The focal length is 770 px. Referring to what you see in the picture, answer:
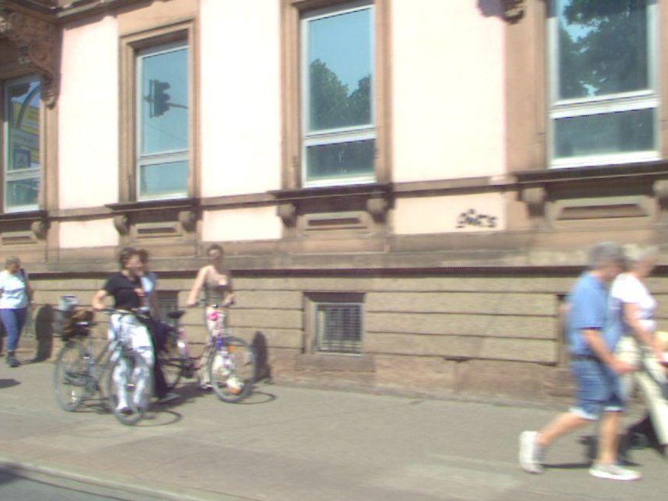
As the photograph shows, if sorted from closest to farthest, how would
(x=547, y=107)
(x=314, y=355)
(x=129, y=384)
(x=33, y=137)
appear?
(x=129, y=384) → (x=547, y=107) → (x=314, y=355) → (x=33, y=137)

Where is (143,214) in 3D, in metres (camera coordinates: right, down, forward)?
(-2.89, -0.52, 11.55)

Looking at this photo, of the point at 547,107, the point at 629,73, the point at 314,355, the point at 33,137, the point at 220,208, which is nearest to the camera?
the point at 547,107

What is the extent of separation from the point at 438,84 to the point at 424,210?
143 cm

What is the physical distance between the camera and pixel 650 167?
25.3 feet

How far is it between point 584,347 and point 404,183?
422 cm

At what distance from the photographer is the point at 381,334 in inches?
370

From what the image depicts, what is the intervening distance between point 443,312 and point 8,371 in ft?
21.2

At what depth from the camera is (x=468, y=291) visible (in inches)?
347

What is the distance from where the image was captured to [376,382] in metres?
9.38

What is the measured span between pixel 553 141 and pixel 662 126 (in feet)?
3.64

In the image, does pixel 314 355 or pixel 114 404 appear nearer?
pixel 114 404

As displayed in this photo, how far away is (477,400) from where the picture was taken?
28.2 feet

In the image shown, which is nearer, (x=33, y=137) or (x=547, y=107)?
(x=547, y=107)

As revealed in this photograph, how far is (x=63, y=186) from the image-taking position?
12.6 metres

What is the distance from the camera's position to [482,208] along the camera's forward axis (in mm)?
8835

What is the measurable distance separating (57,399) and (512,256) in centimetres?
517

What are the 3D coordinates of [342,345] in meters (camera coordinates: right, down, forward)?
(0.11, 1.17, 9.87)

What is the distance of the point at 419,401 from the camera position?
340 inches

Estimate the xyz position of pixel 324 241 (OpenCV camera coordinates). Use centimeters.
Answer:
(-13, -11, 980)

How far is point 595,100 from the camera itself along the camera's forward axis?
27.3ft

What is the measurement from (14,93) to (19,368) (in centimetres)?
501
